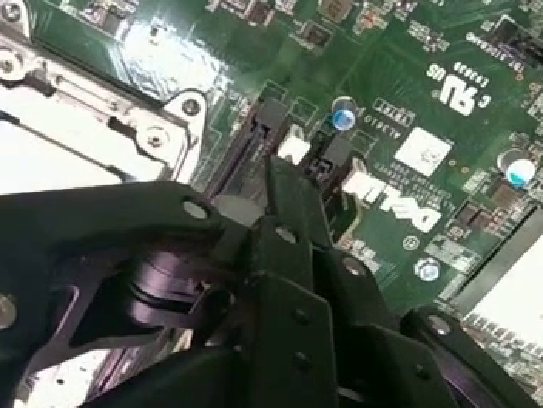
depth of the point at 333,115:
17.2 cm
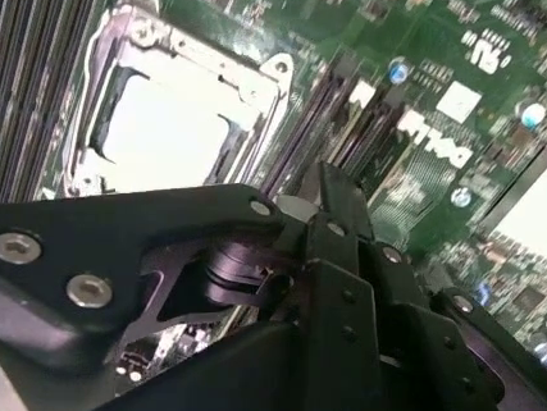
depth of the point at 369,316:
9.3 cm
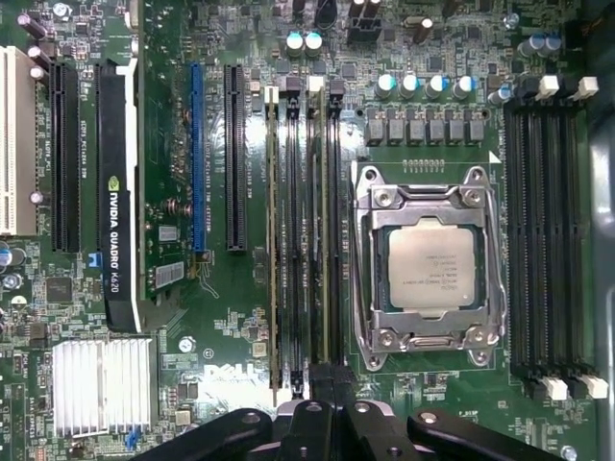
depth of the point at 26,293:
18.3 cm
